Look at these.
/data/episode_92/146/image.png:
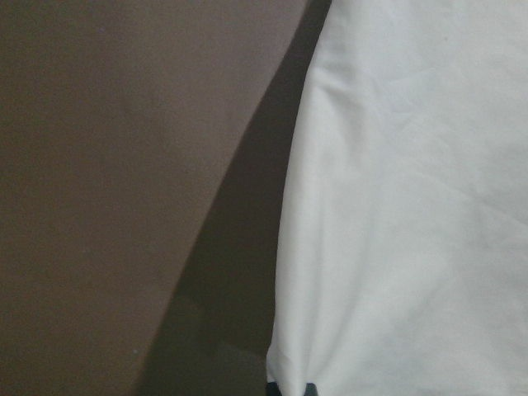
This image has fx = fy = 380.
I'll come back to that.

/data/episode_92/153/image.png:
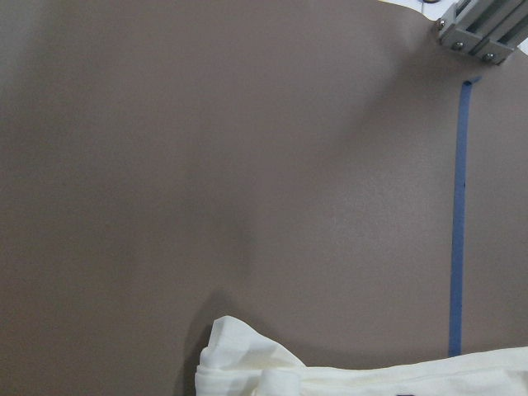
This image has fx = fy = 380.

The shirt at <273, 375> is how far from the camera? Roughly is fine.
Depth: 23 cm.
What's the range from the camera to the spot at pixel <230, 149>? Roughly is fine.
Looks like 29 cm.
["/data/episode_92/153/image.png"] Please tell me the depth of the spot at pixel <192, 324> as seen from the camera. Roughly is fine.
Around 24 cm.
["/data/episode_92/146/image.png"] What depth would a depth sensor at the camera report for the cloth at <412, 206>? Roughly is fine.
Maybe 22 cm.
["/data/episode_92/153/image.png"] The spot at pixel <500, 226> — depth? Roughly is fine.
Somewhere near 31 cm.
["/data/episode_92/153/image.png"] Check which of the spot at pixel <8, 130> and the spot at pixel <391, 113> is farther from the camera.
The spot at pixel <391, 113> is farther.
